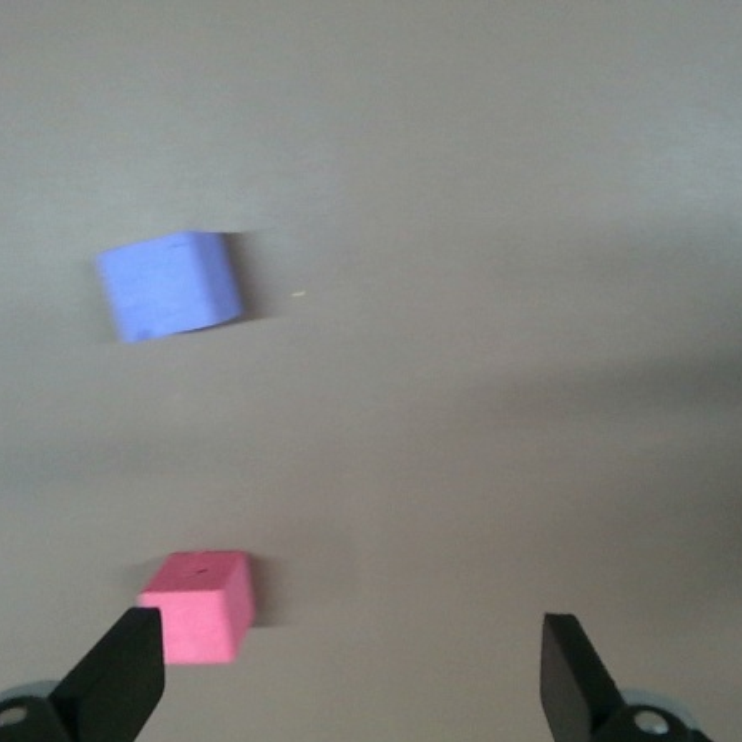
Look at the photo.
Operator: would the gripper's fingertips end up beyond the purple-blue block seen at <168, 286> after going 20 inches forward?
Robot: Yes
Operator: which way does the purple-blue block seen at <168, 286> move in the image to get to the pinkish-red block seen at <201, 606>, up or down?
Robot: down
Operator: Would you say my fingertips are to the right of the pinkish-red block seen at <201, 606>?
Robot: Yes
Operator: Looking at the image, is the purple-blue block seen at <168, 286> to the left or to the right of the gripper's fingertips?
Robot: left
